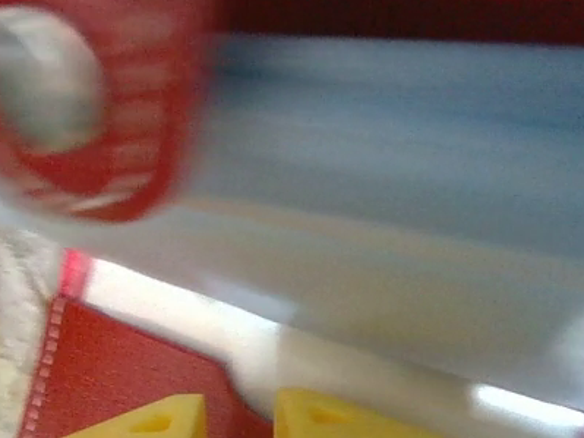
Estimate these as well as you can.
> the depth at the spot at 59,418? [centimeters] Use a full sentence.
Along the camera's viewing axis, the spot at 59,418 is 12cm out.
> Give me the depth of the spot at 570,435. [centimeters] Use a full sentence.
From where the picture was taken, the spot at 570,435 is about 9cm away.
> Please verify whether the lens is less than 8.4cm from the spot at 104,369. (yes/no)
No
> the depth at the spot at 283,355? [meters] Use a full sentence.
The range from the camera to the spot at 283,355 is 0.10m.
